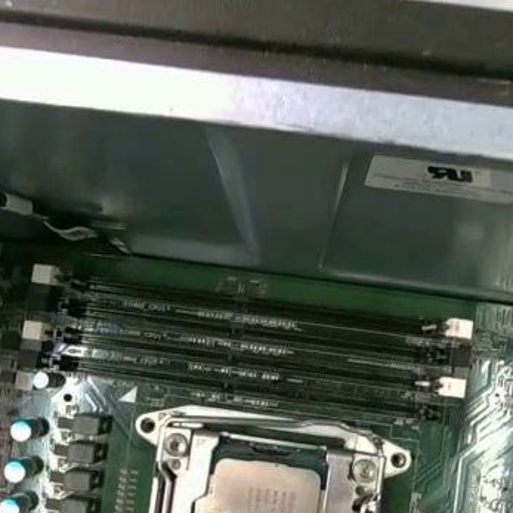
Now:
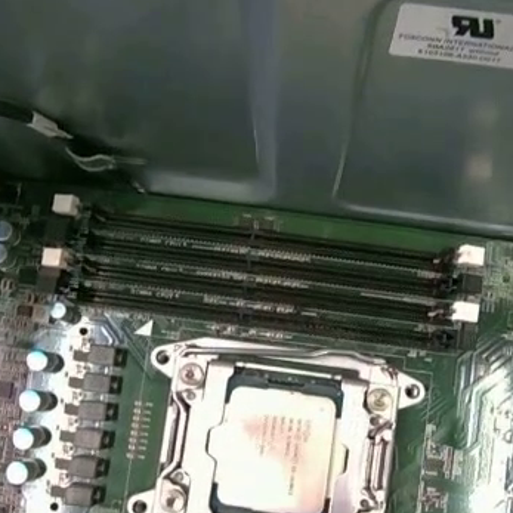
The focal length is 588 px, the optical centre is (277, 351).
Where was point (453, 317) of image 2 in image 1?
[440, 391]
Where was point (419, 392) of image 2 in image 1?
[405, 461]
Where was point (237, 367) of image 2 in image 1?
[222, 437]
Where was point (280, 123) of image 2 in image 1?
[258, 218]
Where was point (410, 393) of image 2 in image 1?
[396, 462]
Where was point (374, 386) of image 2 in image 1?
[360, 457]
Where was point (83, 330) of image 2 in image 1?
[67, 396]
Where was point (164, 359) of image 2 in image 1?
[149, 427]
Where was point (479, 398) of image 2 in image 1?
[466, 467]
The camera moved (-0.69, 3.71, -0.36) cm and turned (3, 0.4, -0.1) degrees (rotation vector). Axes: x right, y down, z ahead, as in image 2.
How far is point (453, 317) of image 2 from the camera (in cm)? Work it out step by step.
Same point in image 1: (440, 391)
Lens distortion: small
With the camera's turn undone = (440, 391) rotated by (-3, -0.4, 0.1) degrees = (436, 422)
Disparity in y = 422 − 317 = 105 px
Pixels from centre = 422 − 351 = 71 px
Depth = (focal length × move down − pixels from centre × move ahead) / disparity = (588 × 3.71 − 71 × (-0.36)) / 105 = (2181.48 − (-25.56)) / 105 = 2207.04 / 105 = 21.0 cm
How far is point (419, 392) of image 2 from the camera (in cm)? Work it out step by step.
Same point in image 1: (405, 461)
Lens distortion: small
With the camera's turn undone = (405, 461) rotated by (-3, -0.4, 0.1) degrees = (402, 493)
Disparity in y = 493 − 392 = 101 px
Pixels from centre = 493 − 351 = 142 px
Depth = (focal length × move down − pixels from centre × move ahead) / disparity = (588 × 3.71 − 142 × (-0.36)) / 101 = (2181.48 − (-51.12)) / 101 = 2232.6 / 101 = 22.1 cm
